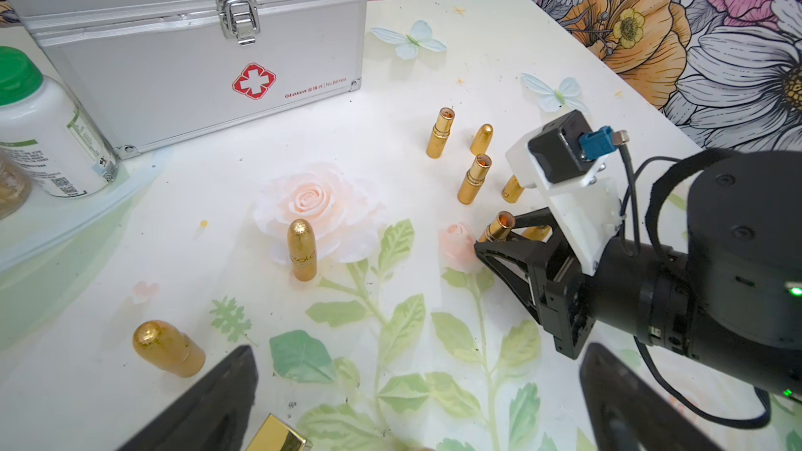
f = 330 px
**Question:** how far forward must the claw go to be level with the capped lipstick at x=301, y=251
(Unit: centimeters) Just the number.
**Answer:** 12.8

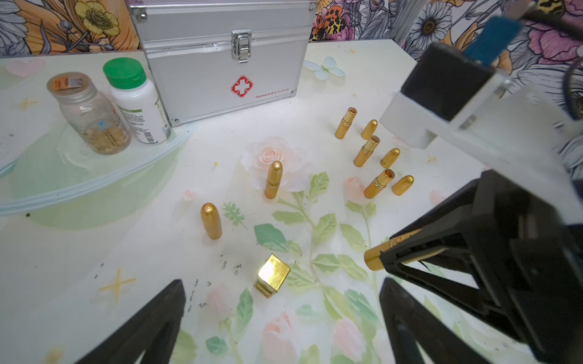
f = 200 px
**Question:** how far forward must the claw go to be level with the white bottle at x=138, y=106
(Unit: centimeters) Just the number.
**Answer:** 21.2

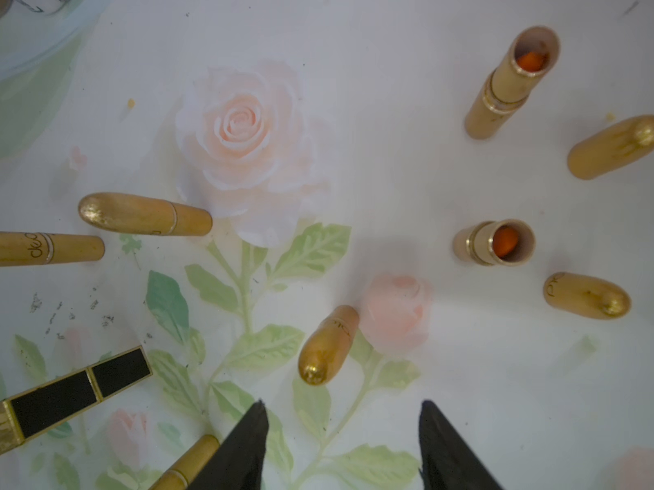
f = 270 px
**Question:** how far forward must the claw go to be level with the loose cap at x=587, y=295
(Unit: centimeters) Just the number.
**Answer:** 4.2

